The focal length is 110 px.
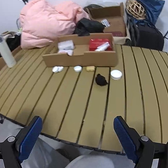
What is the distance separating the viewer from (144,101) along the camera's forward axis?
11.51 inches

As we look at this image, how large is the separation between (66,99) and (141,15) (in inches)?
34.97

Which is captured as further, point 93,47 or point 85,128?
point 93,47

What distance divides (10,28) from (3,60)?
71.5 cm

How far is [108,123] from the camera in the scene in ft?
0.871

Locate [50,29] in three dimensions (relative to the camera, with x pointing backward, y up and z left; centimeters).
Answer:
(-55.2, 32.4, 19.6)

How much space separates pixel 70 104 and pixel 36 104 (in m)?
0.126

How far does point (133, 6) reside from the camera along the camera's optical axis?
2.116 feet

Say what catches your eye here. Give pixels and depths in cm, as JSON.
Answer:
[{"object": "white lid", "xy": [116, 74], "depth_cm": 36.7}]

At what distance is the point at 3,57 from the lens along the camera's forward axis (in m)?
0.493

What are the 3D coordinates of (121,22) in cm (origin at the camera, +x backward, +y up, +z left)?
(-60.4, 41.7, -25.9)

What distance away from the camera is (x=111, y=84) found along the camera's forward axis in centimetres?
36.0

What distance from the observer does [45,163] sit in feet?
1.009

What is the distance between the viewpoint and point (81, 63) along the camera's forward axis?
1.411ft

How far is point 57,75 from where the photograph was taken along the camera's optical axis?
1.396 ft

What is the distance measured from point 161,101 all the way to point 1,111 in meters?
0.596

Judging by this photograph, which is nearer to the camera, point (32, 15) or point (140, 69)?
point (140, 69)

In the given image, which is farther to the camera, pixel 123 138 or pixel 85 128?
pixel 85 128
